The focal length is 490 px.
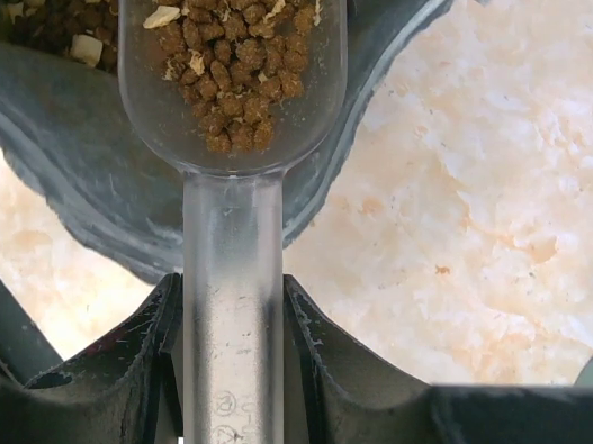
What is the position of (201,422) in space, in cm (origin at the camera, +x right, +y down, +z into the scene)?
(-2.2, 4.5, 10.9)

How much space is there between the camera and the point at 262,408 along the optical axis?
0.111 m

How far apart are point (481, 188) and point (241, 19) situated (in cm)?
24.4

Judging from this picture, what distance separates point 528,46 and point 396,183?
0.407 feet

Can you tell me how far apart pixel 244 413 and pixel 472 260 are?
242mm

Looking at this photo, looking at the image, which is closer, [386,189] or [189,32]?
[189,32]

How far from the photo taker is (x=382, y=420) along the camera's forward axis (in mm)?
44

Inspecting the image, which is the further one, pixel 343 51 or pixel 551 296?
pixel 551 296

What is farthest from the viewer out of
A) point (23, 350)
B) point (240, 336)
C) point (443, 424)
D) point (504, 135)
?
point (504, 135)

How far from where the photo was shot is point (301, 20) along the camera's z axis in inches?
4.63

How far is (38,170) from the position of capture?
0.135m

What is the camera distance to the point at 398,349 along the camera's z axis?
12.25 inches

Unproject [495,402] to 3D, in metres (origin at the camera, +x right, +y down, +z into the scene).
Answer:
(0.014, 0.012, 0.035)

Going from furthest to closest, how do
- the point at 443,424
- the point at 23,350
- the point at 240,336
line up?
1. the point at 23,350
2. the point at 240,336
3. the point at 443,424

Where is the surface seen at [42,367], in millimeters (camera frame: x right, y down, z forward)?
(-158, 90, 288)

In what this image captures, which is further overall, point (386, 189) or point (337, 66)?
point (386, 189)

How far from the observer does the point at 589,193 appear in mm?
328

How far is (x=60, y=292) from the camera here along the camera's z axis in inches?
11.30

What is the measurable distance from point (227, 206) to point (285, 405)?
46 millimetres

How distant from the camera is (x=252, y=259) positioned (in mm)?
113

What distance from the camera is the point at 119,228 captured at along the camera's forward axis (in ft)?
0.507

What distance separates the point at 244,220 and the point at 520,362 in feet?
0.889

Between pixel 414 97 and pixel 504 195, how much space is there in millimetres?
84
